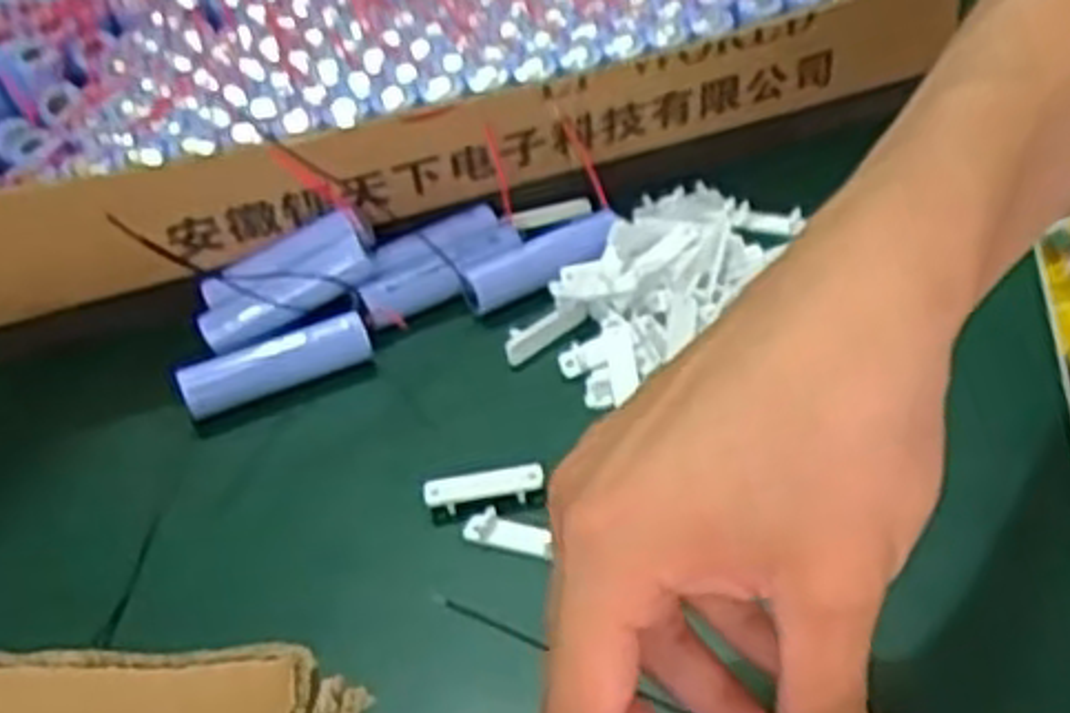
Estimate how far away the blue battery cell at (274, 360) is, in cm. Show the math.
Endpoints: (182, 399), (369, 334)
Physical size: about 7.1 cm
Size in pixels = sqrt((369 - 182)^2 + (399 - 334)^2) = 198 px
Focal length: about 1330 px
Distance = focal length * physical size / size in pixels = 1330 * 7.1 / 198 = 47.7 cm
